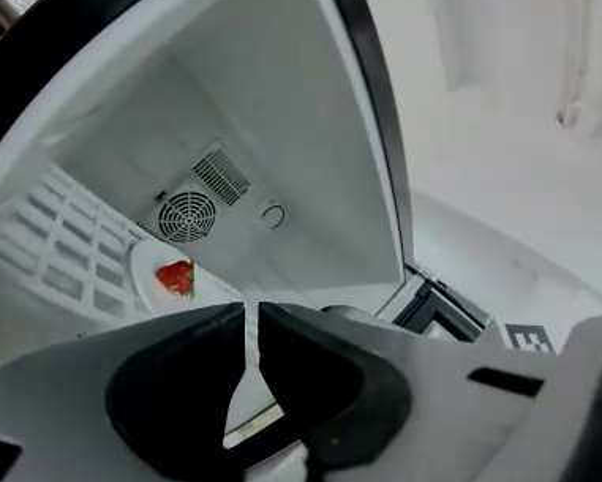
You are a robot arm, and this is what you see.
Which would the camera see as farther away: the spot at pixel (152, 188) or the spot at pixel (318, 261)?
The spot at pixel (318, 261).
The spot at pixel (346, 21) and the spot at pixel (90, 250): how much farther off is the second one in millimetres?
68 mm.
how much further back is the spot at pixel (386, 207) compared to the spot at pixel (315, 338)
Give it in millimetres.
104 mm.
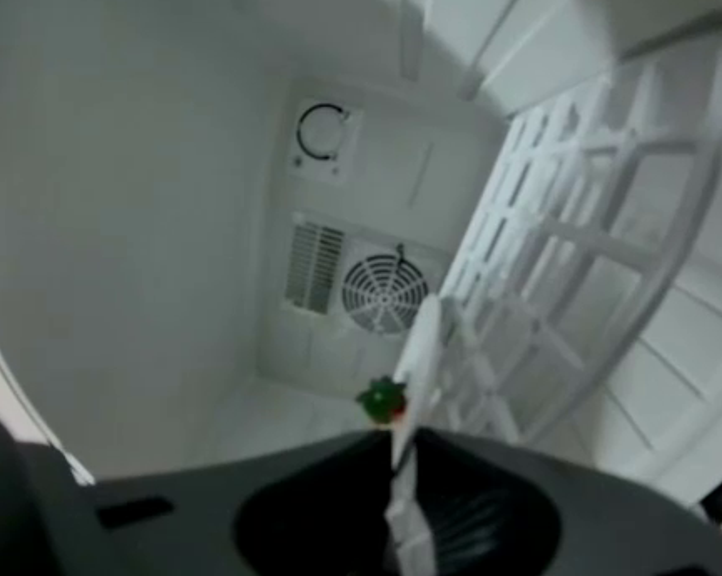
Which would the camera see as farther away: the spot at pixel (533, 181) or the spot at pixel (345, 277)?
The spot at pixel (345, 277).
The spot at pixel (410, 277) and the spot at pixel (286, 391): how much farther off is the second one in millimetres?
83 mm.
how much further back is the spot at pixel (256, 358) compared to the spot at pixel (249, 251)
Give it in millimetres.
65 mm.
